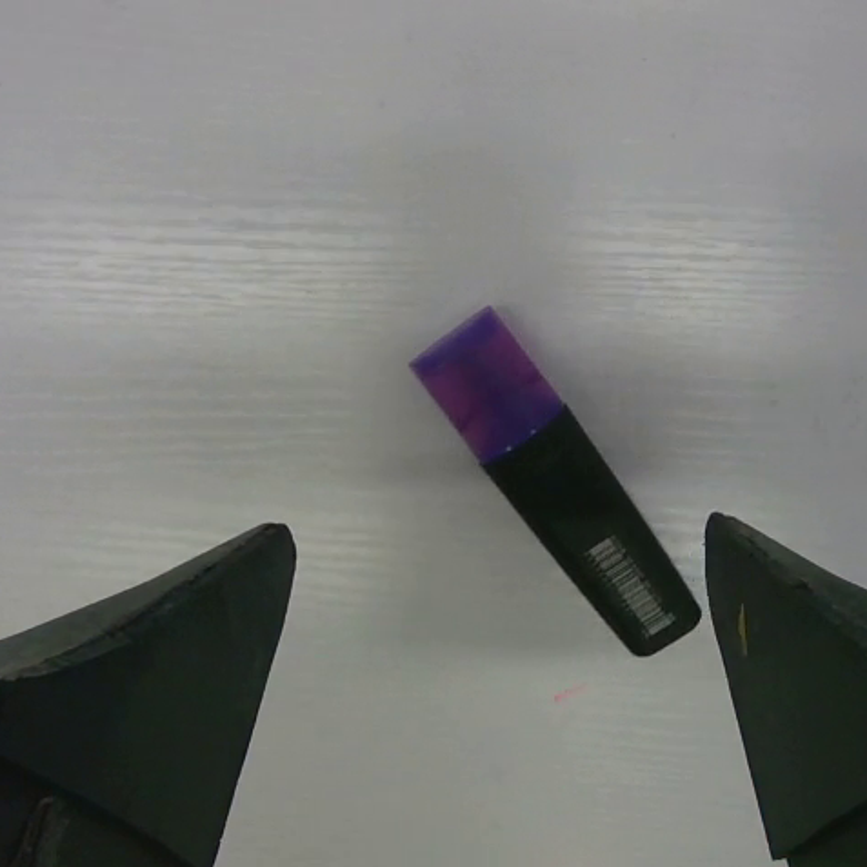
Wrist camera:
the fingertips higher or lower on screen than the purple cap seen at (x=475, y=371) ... lower
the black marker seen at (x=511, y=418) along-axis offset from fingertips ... 0.04 m
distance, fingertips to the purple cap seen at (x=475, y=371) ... 0.05 m
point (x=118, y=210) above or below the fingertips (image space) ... above
